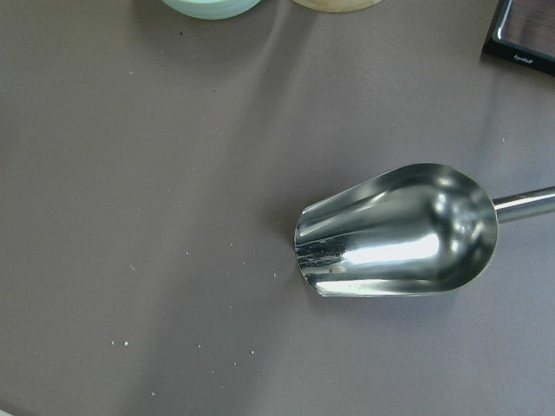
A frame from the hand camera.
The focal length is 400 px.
### distance the surface at [114, 295] and the metal scoop near [399, 230]
Give it in inches. Reply in plain English.
They're about 9.3 inches apart.

### In the actual world, the surface at [467, 206] is how far from the surface at [94, 42] in inches? Reply in plain English.
I get 13.9 inches.

### Please determine how far apart the surface at [199, 334] and the surface at [499, 23] are. Give it in inches. Reply in plain English.
About 14.4 inches apart.

### More than 6 inches between the camera and the surface at [94, 42]? Reply YES or NO.
YES.

### Let me know the depth of the metal scoop near [399, 230]. Give it in inches. Reply in plain English.
That's 12.2 inches.

### Determine the distance from the surface at [435, 312] to the surface at [201, 68]. Give it in inches. Reply in plain English.
That's roughly 11.4 inches.

### is the camera less than 6 inches away from the surface at [499, 23]
Reply YES or NO.
NO.

### I need to know which of the surface at [467, 206] and the surface at [201, 68] is farther from the camera. Reply in plain English.
The surface at [201, 68] is further.

